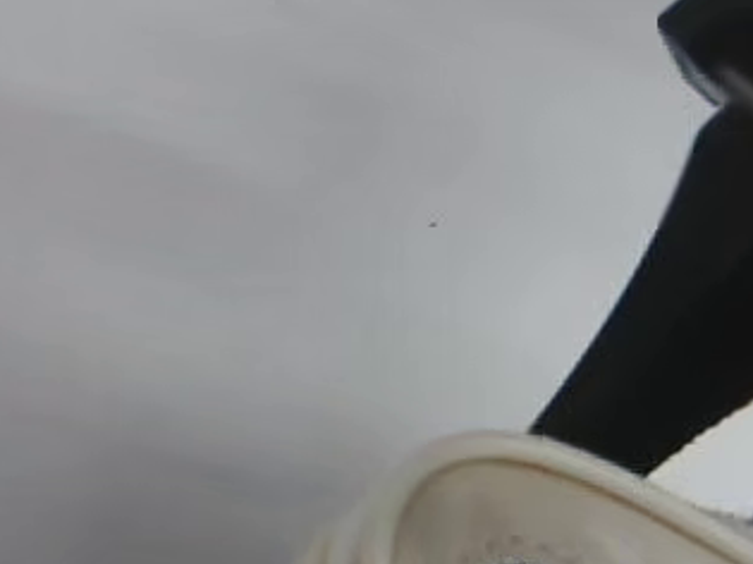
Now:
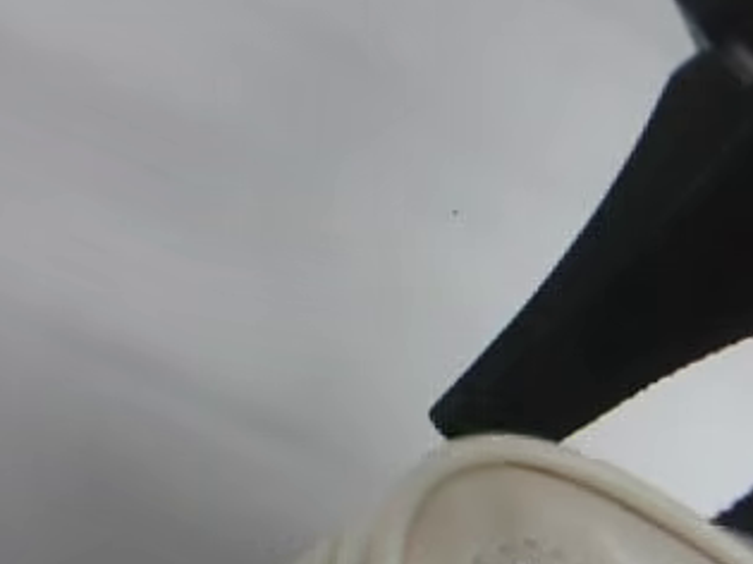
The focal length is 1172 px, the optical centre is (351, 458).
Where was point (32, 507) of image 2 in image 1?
[34, 547]
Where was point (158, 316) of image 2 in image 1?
[148, 347]
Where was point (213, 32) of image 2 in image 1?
[185, 62]
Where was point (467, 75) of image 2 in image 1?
[441, 84]
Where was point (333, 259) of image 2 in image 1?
[319, 277]
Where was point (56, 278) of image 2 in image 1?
[43, 317]
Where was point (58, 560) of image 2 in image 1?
out of view
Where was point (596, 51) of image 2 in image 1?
[570, 50]
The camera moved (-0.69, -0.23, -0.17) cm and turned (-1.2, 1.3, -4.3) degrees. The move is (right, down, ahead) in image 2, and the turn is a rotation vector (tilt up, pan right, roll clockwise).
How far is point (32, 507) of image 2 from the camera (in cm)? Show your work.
In image 1: (34, 547)
Lens distortion: small
Corrected for the turn = (34, 547) rotated by (1.2, -1.3, 4.3) degrees = (1, 498)
Parallax in x = 1 - 32 = -31 px
Pixels from centre = 1 - 351 = -350 px
Depth = (focal length × move right - pixels from centre × move ahead) / parallax = (1172 × (-0.69) - (-350) × (-0.17)) / (-31) = (-808.68 - 59.5) / (-31) = -868.18 / (-31) = 28.0 cm
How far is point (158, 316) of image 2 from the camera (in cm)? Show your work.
In image 1: (148, 347)
Lens distortion: small
Corrected for the turn = (148, 347) rotated by (1.2, -1.3, 4.3) degrees = (130, 306)
Parallax in x = 130 - 158 = -28 px
Pixels from centre = 130 - 351 = -221 px
Depth = (focal length × move right - pixels from centre × move ahead) / parallax = (1172 × (-0.69) - (-221) × (-0.17)) / (-28) = (-808.68 - 37.57) / (-28) = -846.25 / (-28) = 30.2 cm
